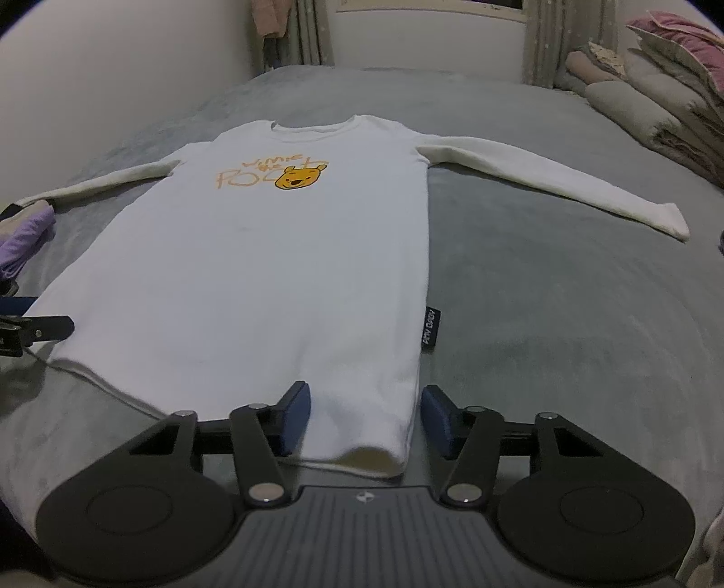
Input: distance from camera to the point at 97,179?
Output: 0.377 m.
Input: Is the black tag at 430,326 further back in the scene than the point at 119,281? Reply YES or NO.
Output: NO.
Input: Can you tell how far the grey bed at 565,316 is from the camera?
Output: 0.186 m.
Input: More than 0.18 m between the camera and the point at 238,194? Reply YES or NO.
Output: YES.
